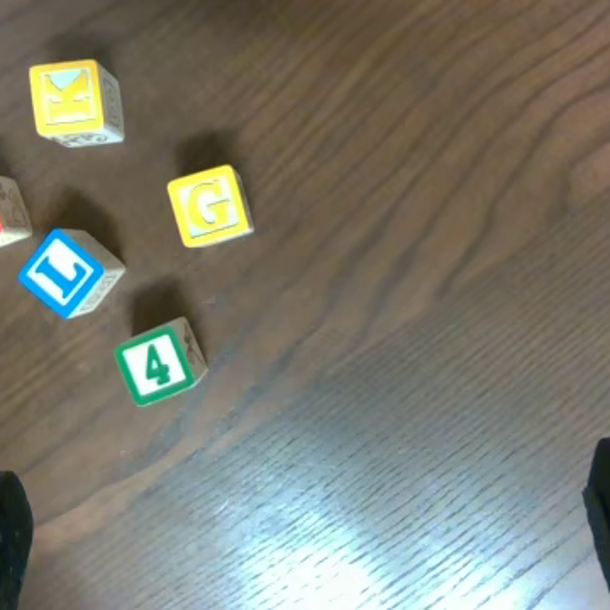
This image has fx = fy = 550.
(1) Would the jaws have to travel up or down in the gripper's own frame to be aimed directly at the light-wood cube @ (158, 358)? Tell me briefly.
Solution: Go down.
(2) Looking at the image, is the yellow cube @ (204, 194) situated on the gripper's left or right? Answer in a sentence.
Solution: To bring the tool in line with the yellow cube @ (204, 194), nudge it left.
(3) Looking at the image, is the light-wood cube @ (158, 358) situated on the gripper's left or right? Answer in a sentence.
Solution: To bring the tool in line with the light-wood cube @ (158, 358), nudge it left.
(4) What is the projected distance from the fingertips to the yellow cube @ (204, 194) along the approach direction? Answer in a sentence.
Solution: Ignoring sideways offset, the yellow cube @ (204, 194) is ahead of the fingertips along the gripper's pointing direction by 6.7 in.
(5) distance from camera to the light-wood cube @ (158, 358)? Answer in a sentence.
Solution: The distance from the camera to the light-wood cube @ (158, 358) is 9.9 in.
